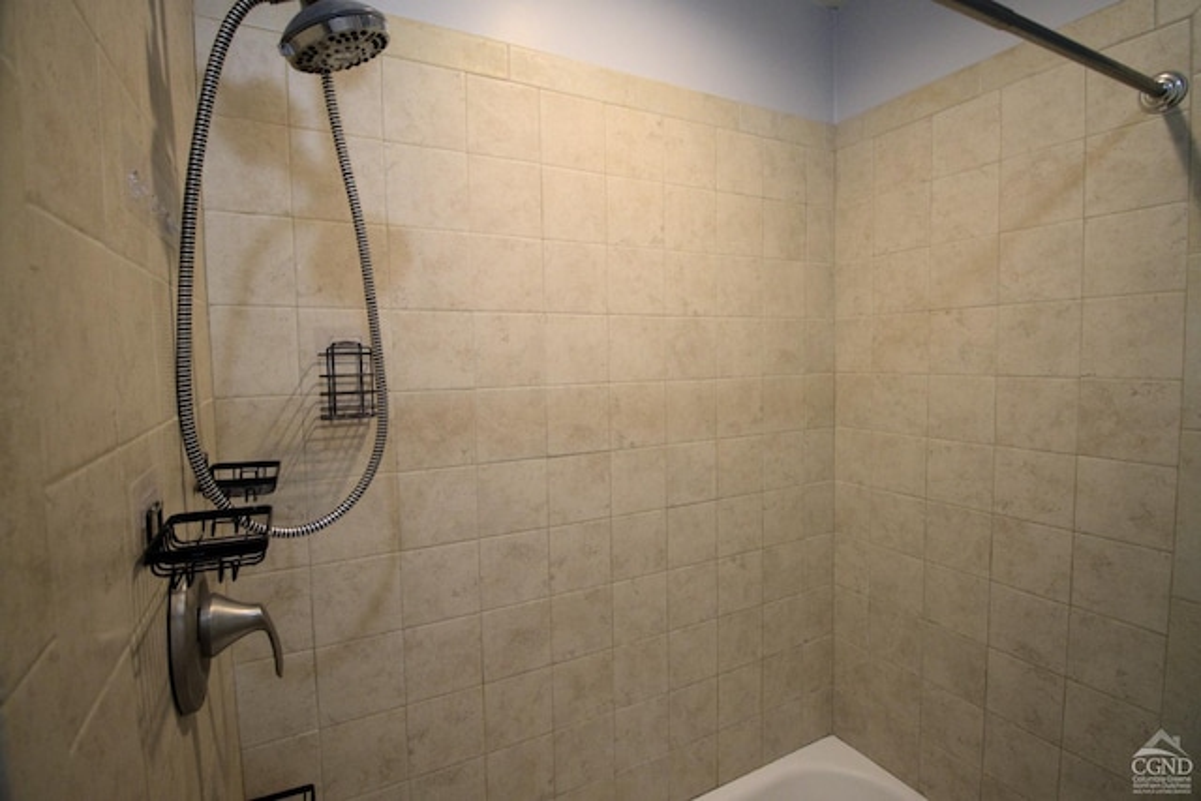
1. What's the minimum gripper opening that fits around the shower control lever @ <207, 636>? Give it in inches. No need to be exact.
Approximately 6 inches
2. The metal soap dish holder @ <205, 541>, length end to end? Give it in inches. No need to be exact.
Approximately 5 inches
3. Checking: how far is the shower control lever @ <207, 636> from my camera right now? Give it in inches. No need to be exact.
Approximately 28 inches
